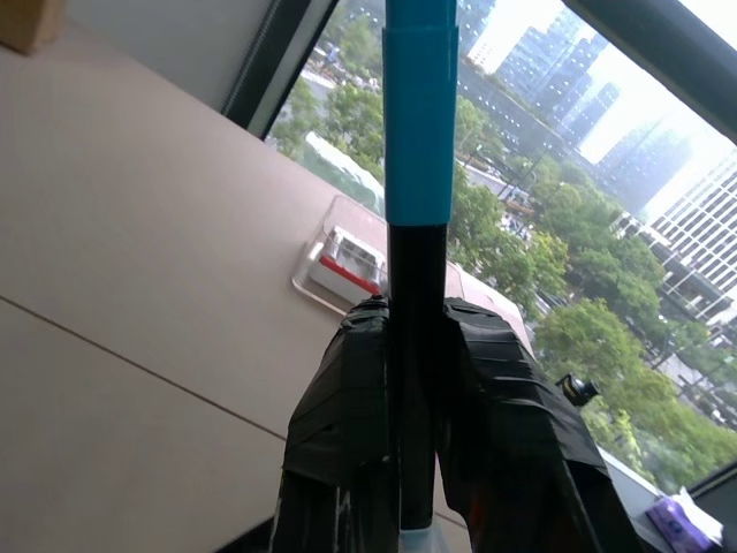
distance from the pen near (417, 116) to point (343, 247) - 15.8 in
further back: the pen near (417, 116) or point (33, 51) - Point (33, 51)
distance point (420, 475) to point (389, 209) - 2.1 in
